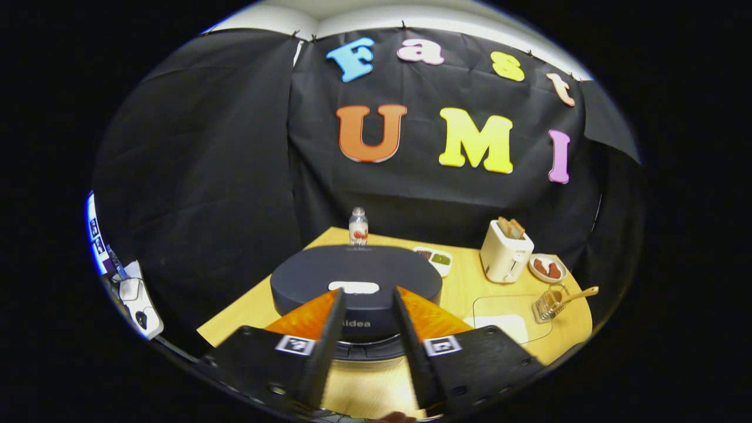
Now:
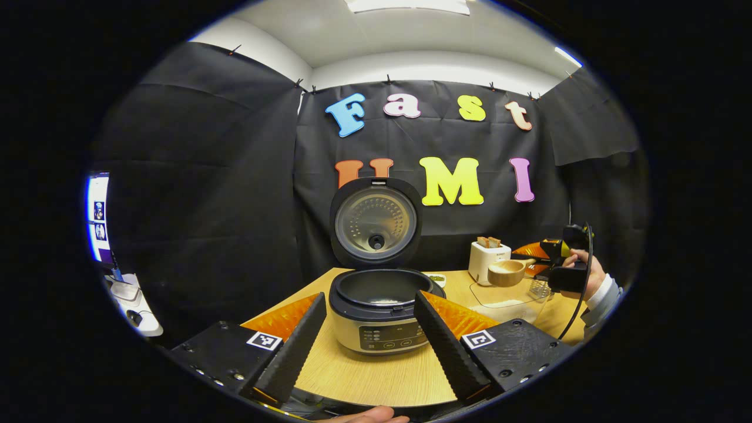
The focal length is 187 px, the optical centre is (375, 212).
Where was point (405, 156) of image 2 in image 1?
[423, 104]
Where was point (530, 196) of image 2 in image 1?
[564, 177]
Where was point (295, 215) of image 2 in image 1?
[292, 171]
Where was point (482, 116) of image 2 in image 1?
[520, 77]
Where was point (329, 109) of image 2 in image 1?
[330, 54]
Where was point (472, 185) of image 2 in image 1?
[502, 149]
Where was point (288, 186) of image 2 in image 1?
[283, 139]
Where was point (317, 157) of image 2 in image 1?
[316, 104]
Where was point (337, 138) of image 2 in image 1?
[340, 83]
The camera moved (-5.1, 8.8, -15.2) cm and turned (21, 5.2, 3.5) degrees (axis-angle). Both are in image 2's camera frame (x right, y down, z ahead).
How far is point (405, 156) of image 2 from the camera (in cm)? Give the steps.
Same point in image 1: (423, 104)
Lens distortion: too large to triangulate
Depth by eye: about 101.3 cm
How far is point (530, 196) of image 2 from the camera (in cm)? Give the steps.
Same point in image 1: (564, 177)
Lens distortion: too large to triangulate
Depth by eye: about 84.8 cm
